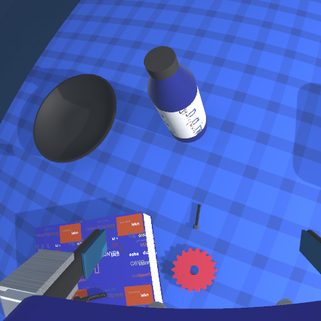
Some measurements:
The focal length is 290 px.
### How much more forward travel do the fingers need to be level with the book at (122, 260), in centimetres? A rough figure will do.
15cm

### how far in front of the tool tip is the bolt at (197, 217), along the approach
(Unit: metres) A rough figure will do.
0.19m

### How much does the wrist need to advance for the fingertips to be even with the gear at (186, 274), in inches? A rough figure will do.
6in

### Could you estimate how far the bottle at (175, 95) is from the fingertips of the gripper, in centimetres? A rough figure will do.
17cm

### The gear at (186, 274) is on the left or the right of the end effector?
left

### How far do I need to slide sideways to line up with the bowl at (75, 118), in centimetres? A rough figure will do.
left: 18cm

